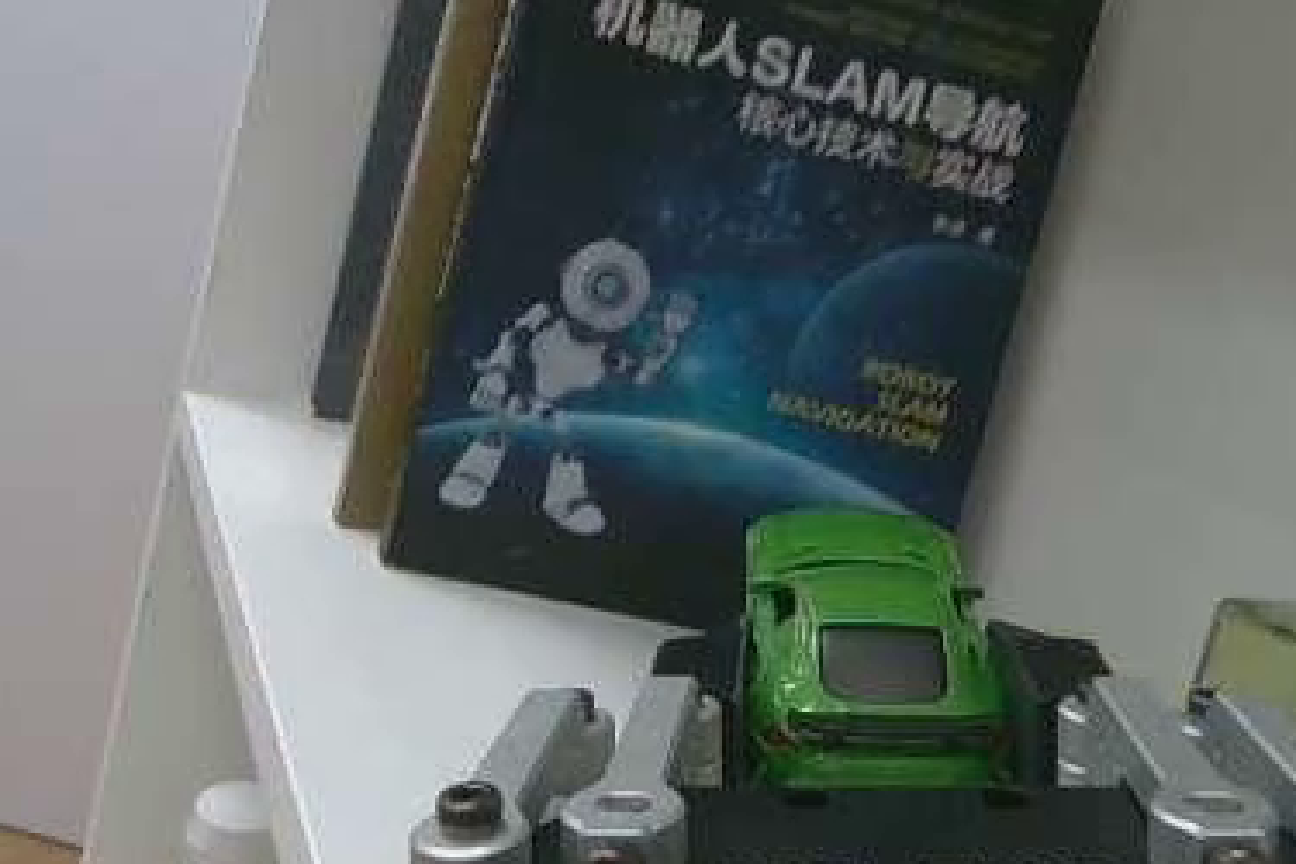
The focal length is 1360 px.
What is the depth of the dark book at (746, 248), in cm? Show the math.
Real size ≈ 17.2 cm
Edges: (473, 173), (1010, 320)
Size in the image = √((1010 - 473)² + (320 - 173)²) = 557 px
Depth = focal length · real size / size in the image = 1360 · 17.2 / 557 = 42.0 cm
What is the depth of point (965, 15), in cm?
40.5
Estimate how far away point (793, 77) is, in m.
0.412
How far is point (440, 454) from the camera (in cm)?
42.4
